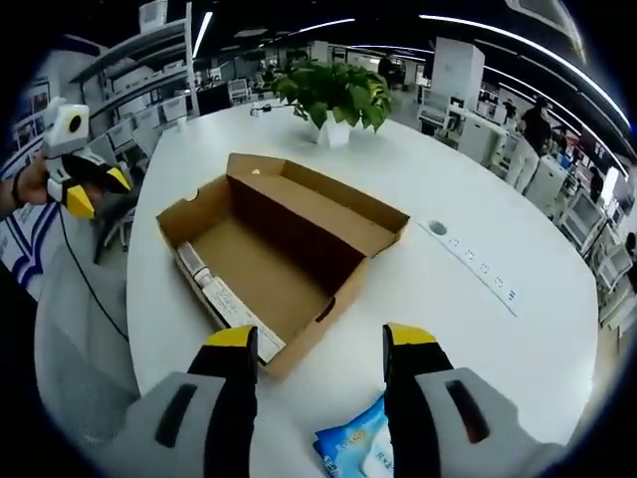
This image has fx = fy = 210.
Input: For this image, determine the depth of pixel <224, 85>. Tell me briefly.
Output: Its depth is about 205.7 centimeters.
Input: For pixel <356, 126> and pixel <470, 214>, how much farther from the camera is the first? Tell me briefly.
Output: Roughly 40.0 centimeters farther from the camera.
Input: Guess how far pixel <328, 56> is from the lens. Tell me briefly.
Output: I'd estimate 439.2 centimeters.
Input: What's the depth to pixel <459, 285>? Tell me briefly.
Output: About 28.6 centimeters from the camera.
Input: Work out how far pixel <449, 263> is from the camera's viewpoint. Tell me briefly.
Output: Somewhere near 31.8 centimeters.
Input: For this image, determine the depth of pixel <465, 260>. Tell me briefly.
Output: Roughly 32.1 centimeters from the viewpoint.
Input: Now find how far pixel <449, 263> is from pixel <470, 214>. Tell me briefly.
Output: approx 19.7 centimeters
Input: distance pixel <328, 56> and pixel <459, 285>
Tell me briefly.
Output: The distance is about 663.0 centimeters.
